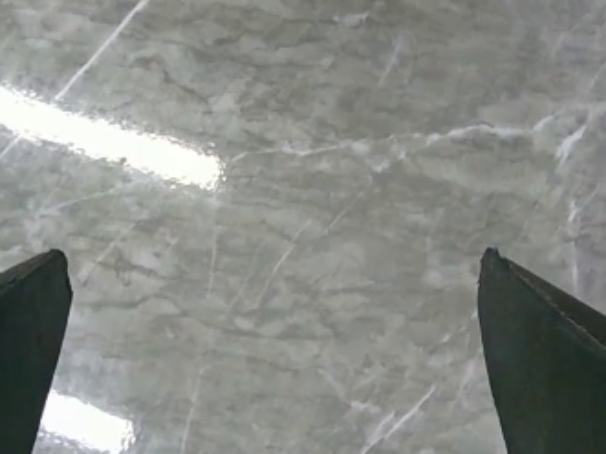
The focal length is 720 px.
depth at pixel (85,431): 35 centimetres
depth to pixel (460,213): 35 centimetres
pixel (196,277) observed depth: 35 centimetres
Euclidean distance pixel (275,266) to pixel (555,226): 13 centimetres
